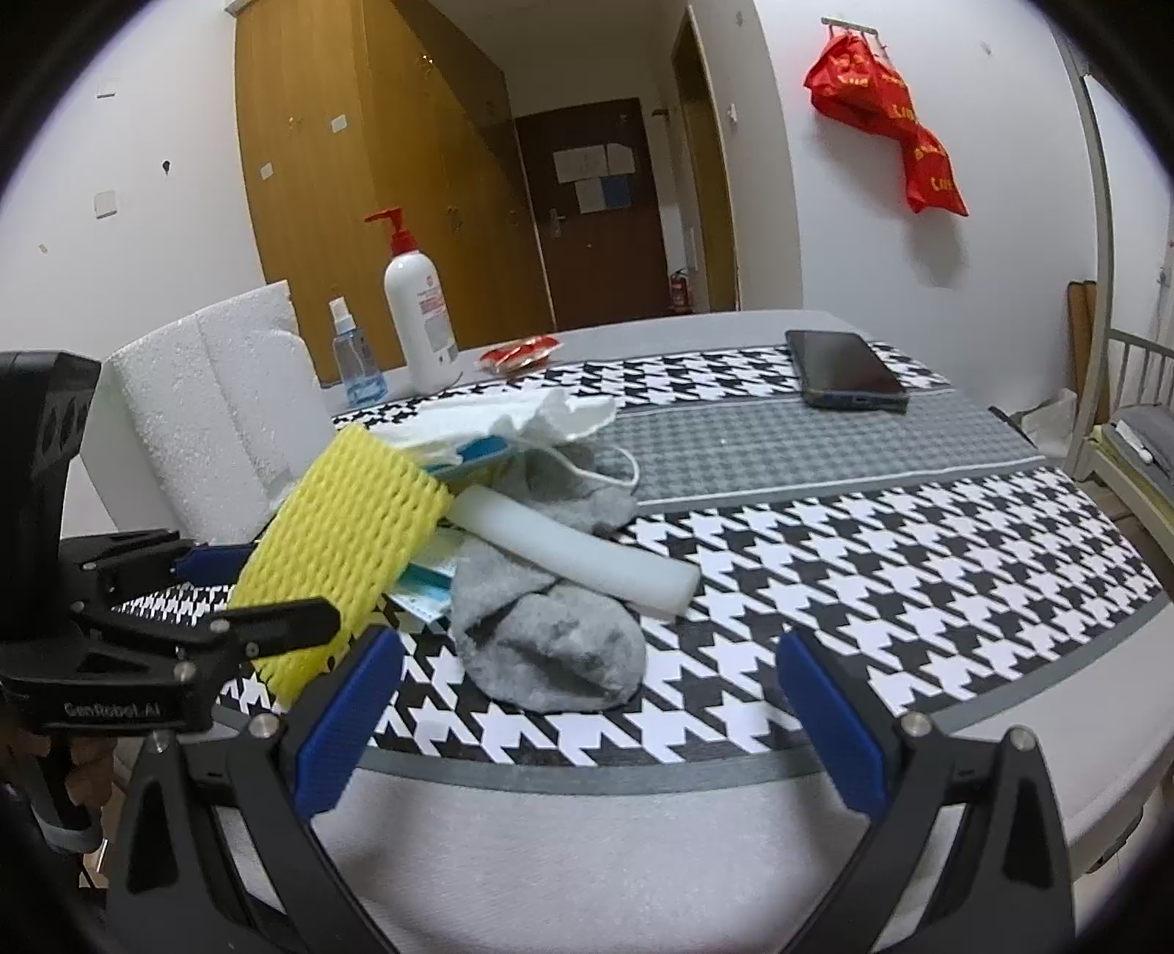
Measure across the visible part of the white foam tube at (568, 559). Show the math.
True size ≈ 2.0 cm
Edges: (562, 577), (579, 531)
Apparent size = √((579 − 562)² + (577 − 531)²) = 49 px
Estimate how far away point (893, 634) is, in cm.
12.3
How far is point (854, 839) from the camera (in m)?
0.074
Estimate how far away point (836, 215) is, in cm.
96.5
